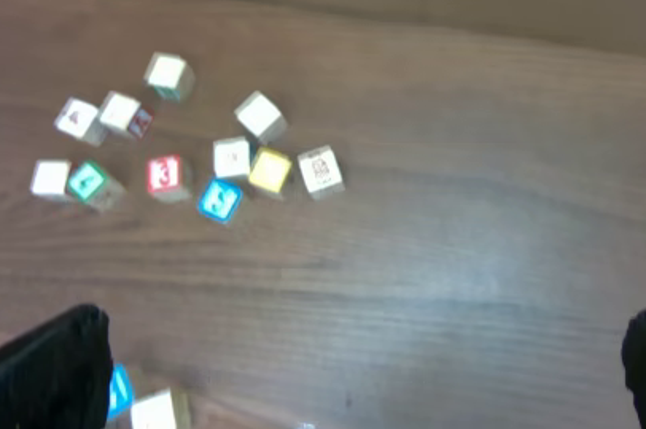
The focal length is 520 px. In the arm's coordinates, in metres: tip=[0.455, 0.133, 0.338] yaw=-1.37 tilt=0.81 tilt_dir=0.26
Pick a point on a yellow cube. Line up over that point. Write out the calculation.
Yellow cube: pixel (272, 164)
Going straight down, the gripper lands at: (408, 347)
Gap right in the picture ≈ -0.115 m
Gap up in the picture ≈ 0.148 m
Picture right, in the arm's axes = (cos(yaw), sin(yaw)) = (cos(-1.37), sin(-1.37)) = (0.199, -0.980)
Picture up, in the arm's axes = (-sin(yaw), cos(yaw)) = (0.980, 0.199)
Move = gap right * picture right + gap up * picture up = -0.115 * (0.199, -0.980) + 0.148 * (0.980, 0.199) = (0.122, 0.142) m
New position = tip + move = (0.455, 0.133) + (0.122, 0.142) = (0.577, 0.275) m
Length of the move = sqrt(0.122^2 + 0.142^2) = 0.187 m
Lined up before the move (within 0.02 m)? 0.187 >= 0.02, so no
